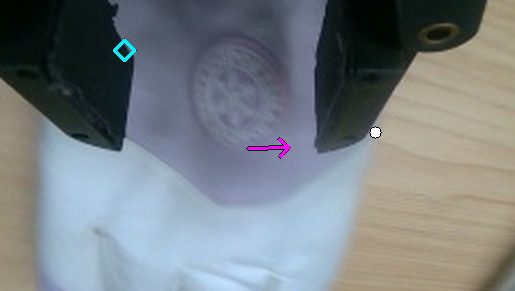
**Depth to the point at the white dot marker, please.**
0.169 meters

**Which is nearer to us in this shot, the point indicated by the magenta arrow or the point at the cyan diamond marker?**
the point at the cyan diamond marker

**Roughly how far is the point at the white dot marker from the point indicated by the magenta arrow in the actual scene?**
0.040 meters

